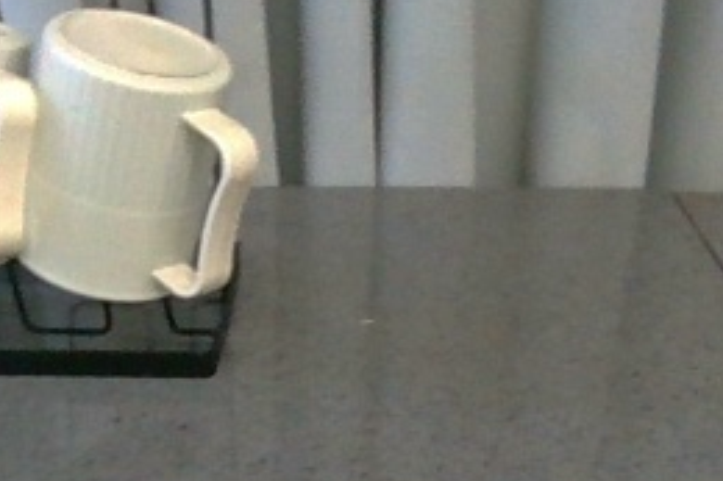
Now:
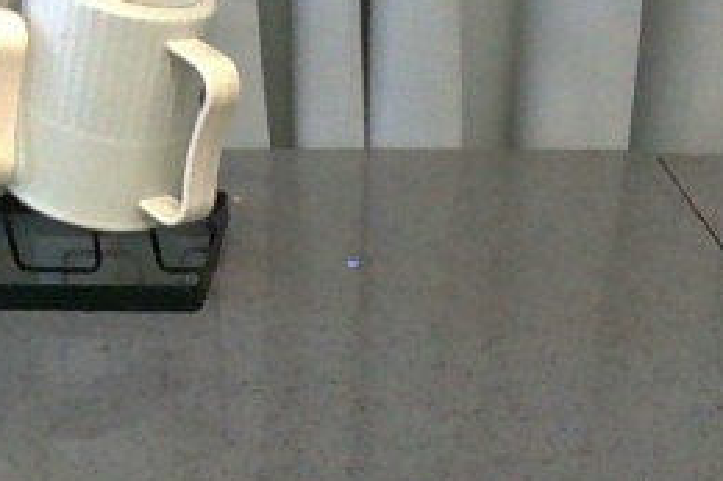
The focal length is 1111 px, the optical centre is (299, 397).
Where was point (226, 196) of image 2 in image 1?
[239, 248]
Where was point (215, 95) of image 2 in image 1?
[233, 169]
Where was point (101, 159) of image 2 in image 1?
[114, 230]
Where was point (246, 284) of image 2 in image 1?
[260, 345]
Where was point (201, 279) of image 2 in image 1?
[215, 342]
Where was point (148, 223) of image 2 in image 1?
[162, 293]
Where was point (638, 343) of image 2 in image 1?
[665, 413]
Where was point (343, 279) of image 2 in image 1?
[359, 339]
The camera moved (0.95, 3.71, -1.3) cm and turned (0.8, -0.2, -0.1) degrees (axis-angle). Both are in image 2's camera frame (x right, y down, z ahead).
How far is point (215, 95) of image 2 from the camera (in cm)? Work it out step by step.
Match in image 1: (233, 169)
Lens distortion: small
Corrected for the turn = (233, 169) rotated by (-0.8, 0.2, 0.1) degrees = (237, 185)
Parallax in y = 185 − 95 = 90 px
Pixels from centre = 185 − 397 = -212 px
Depth = (focal length × move down − pixels from centre × move ahead) ÷ parallax = (1111 × 3.71 − (-212) × (-1.3)) ÷ 90 = (4121.81 − 275.6) ÷ 90 = 3846.21 ÷ 90 = 42.7 cm
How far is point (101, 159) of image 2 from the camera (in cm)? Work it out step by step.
Match in image 1: (114, 230)
Lens distortion: small
Corrected for the turn = (114, 230) rotated by (-0.8, 0.2, 0.1) degrees = (119, 246)
Parallax in y = 246 − 159 = 87 px
Pixels from centre = 246 − 397 = -151 px
Depth = (focal length × move down − pixels from centre × move ahead) ÷ parallax = (1111 × 3.71 − (-151) × (-1.3)) ÷ 87 = (4121.81 − 196.3) ÷ 87 = 3925.51 ÷ 87 = 45.1 cm
